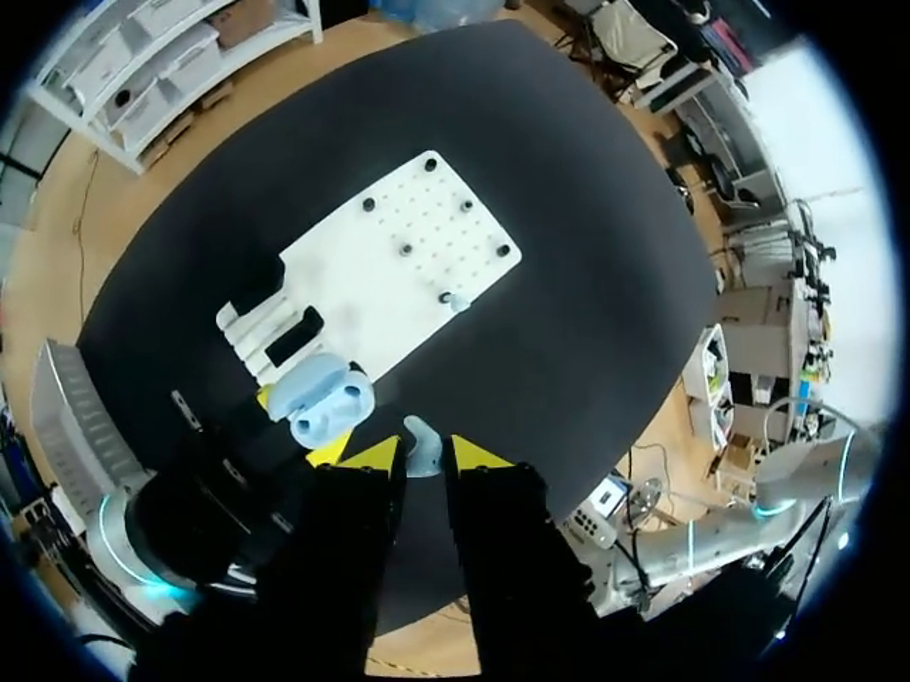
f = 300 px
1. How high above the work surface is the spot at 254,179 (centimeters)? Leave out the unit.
0.0
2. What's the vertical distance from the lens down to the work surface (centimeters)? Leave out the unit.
29.3
